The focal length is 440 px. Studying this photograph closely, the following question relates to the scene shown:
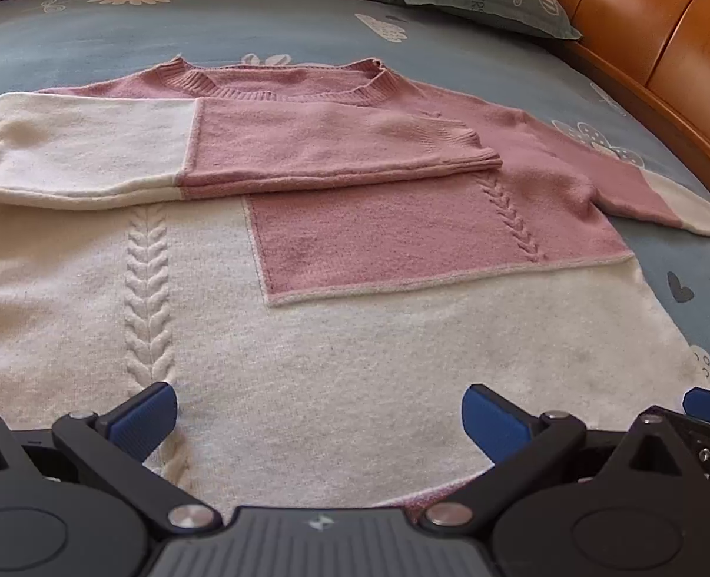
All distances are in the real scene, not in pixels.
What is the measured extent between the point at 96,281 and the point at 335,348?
11.2cm

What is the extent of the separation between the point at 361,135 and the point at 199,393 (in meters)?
0.220

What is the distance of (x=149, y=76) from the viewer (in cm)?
30.8

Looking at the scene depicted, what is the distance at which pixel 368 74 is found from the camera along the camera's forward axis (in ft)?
1.301

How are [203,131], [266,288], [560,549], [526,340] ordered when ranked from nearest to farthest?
[560,549], [266,288], [526,340], [203,131]

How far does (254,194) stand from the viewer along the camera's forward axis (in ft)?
0.782

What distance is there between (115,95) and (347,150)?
0.191 meters

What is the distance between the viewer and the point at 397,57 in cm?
48.3

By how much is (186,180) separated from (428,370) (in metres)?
0.156

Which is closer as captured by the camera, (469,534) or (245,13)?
(469,534)

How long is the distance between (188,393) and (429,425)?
0.095m

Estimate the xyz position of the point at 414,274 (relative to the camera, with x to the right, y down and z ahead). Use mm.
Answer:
(31, -7, 226)

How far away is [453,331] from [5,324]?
0.205 metres

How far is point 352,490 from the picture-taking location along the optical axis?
0.144 meters

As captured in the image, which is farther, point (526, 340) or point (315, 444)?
point (526, 340)

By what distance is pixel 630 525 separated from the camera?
0.051 meters

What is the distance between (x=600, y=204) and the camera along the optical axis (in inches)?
13.50

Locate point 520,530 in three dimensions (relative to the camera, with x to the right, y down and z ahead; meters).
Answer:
(0.025, 0.036, 0.055)

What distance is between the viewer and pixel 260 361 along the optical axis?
170 mm

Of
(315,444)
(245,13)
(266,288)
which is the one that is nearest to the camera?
(315,444)

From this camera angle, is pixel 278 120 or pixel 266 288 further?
pixel 278 120

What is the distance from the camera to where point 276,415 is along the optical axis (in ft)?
0.512

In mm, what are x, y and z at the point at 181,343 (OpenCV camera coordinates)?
(-69, 22, 166)
